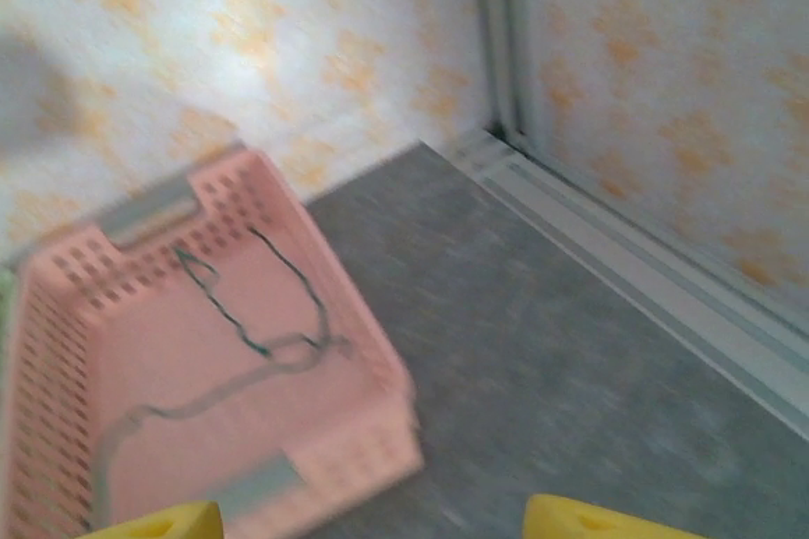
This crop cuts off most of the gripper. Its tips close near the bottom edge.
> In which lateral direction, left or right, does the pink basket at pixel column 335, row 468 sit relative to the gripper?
Left
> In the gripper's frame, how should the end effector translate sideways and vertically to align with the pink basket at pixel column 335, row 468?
Left: 0.6 in; down: 4.4 in
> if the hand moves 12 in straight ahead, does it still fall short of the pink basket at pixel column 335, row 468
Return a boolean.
False
